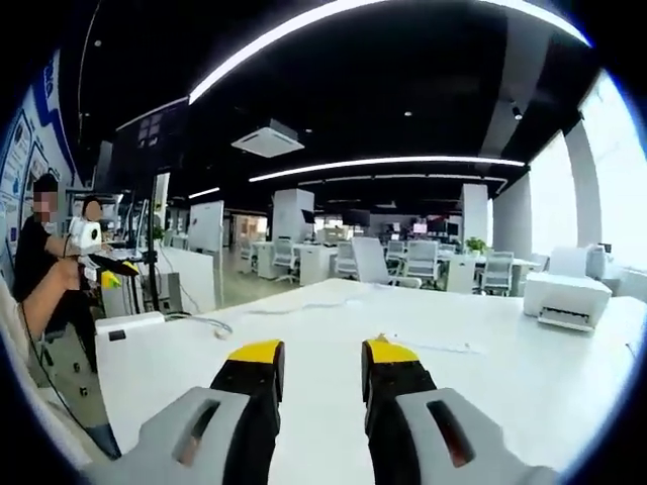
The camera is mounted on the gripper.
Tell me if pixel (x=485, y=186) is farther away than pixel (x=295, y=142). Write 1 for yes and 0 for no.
1
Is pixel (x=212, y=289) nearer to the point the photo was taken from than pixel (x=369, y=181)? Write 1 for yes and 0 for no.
1
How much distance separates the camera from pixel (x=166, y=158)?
Pixel (x=166, y=158) sits 0.68 m from the camera.
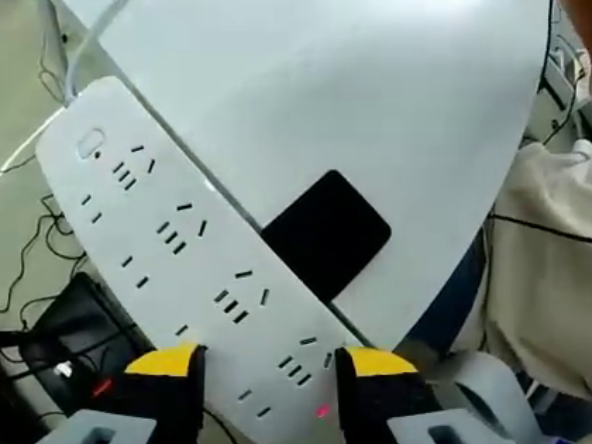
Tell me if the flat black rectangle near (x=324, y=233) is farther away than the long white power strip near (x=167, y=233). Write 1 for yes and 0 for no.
1
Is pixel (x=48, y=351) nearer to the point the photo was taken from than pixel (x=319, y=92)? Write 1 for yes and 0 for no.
0
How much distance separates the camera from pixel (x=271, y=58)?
Pixel (x=271, y=58) sits 0.17 m from the camera.
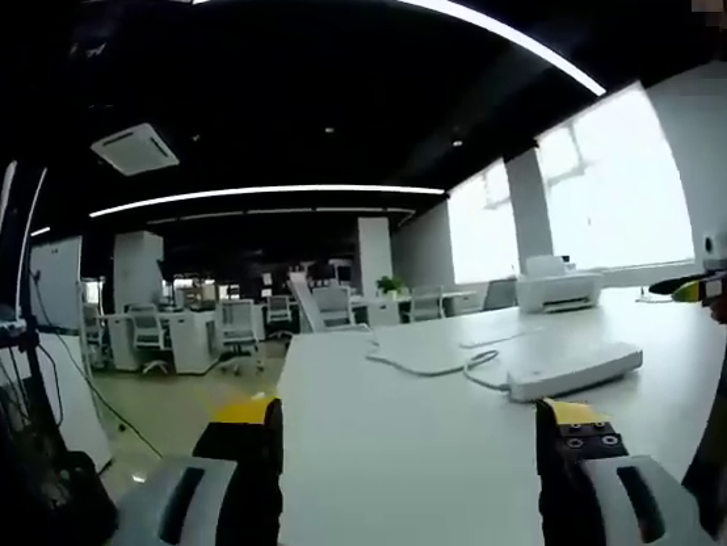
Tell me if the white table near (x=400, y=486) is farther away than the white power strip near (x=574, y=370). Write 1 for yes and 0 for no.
0
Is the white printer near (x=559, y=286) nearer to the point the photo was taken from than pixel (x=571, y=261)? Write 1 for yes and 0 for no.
1
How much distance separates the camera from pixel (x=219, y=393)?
Pixel (x=219, y=393) sits 2.26 m from the camera.
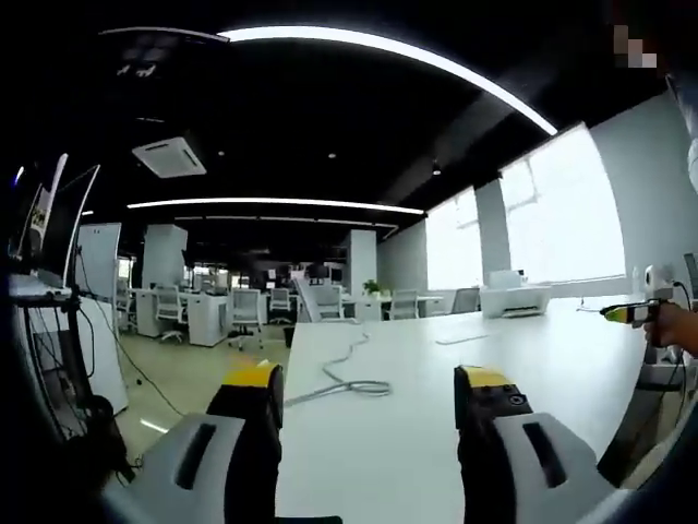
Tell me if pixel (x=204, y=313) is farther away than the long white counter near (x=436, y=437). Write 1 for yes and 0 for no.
1
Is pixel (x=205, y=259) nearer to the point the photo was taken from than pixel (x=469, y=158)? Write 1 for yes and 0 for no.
0
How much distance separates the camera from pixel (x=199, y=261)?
Pixel (x=199, y=261) sits 4.50 m from the camera.
